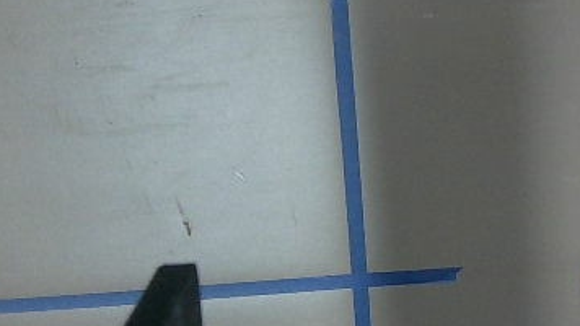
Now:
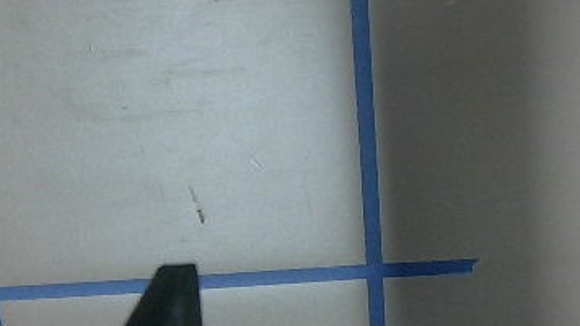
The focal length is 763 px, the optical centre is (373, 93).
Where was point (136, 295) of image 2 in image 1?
[123, 306]
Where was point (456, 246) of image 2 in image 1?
[440, 255]
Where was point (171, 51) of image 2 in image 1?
[157, 66]
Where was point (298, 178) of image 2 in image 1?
[283, 190]
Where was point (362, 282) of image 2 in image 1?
[348, 292]
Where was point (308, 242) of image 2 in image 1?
[294, 252]
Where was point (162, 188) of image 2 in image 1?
[149, 201]
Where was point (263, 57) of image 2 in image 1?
[246, 71]
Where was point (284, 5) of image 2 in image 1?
[266, 20]
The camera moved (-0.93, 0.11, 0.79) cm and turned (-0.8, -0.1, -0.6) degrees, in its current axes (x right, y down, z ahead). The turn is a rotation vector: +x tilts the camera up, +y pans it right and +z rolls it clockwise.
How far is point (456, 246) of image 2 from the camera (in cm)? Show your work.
In image 1: (440, 255)
Lens distortion: small
Without the rotation = (440, 255) rotated by (0.8, 0.1, 0.6) degrees = (440, 245)
Parallax in x = 440 − 456 = -16 px
Pixels from centre = 440 − 373 = 67 px
Depth = (focal length × move right − pixels from centre × move ahead) / parallax = (763 × (-0.93) − 67 × 0.79) / (-16) = (-709.59 − 52.93) / (-16) = -762.52 / (-16) = 47.7 cm
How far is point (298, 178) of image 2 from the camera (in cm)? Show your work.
In image 1: (283, 190)
Lens distortion: small
Without the rotation = (283, 190) rotated by (0.8, 0.1, 0.6) degrees = (284, 178)
Parallax in x = 284 − 298 = -14 px
Pixels from centre = 284 − 373 = -89 px
Depth = (focal length × move right − pixels from centre × move ahead) / parallax = (763 × (-0.93) − (-89) × 0.79) / (-14) = (-709.59 − (-70.31)) / (-14) = -639.28 / (-14) = 45.7 cm
